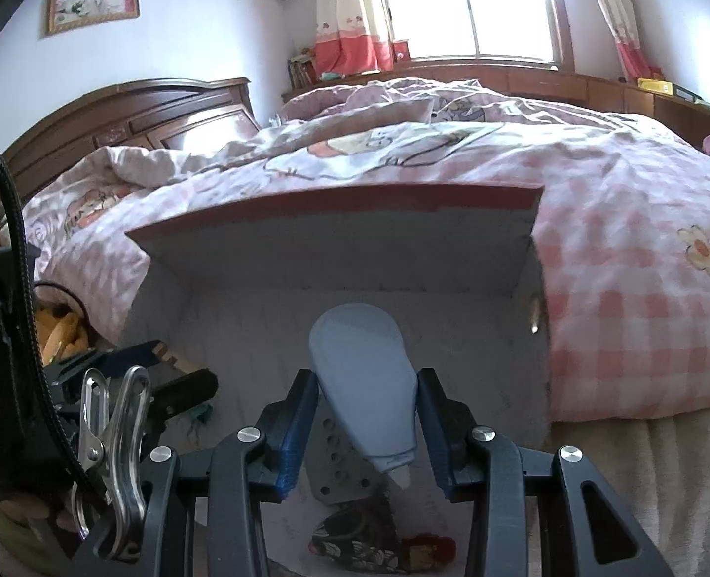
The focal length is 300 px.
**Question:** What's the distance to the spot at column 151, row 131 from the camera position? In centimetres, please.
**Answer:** 102.7 cm

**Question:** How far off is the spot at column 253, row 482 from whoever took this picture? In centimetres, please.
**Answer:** 6.2 cm

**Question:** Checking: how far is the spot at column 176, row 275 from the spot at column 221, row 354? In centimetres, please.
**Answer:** 9.1 cm

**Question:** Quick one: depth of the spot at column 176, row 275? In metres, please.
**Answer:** 0.240 m

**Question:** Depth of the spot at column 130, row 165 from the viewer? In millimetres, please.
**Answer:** 573 mm

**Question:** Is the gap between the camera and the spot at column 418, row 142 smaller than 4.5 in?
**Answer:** no

